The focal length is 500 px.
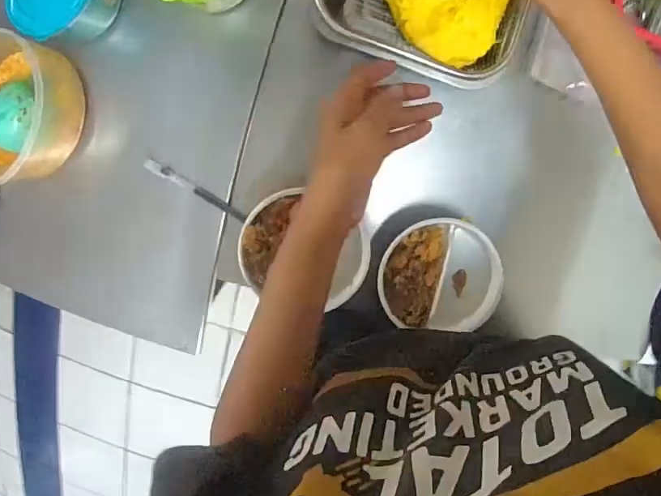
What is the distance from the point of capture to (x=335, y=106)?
0.388 meters

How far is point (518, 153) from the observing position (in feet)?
1.832

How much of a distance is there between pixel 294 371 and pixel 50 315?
1.413 m

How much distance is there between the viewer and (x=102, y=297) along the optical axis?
58.3 cm

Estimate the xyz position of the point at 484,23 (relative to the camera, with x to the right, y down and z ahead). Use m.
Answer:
(0.153, -0.224, 0.449)

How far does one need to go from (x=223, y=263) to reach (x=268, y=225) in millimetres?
114

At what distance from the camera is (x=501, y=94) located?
0.550 metres

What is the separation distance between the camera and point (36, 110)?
402 millimetres

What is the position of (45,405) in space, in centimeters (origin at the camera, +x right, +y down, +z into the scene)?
(-103.7, 59.3, 154.1)

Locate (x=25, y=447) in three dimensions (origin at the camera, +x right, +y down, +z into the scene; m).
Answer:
(-1.224, 0.822, 1.610)

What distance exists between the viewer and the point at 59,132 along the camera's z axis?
48.5 cm

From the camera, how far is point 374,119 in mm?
359

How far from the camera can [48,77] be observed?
1.549 ft

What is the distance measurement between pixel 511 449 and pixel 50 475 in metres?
1.945

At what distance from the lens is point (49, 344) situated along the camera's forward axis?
58.23 inches

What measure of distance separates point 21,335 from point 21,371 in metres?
0.150
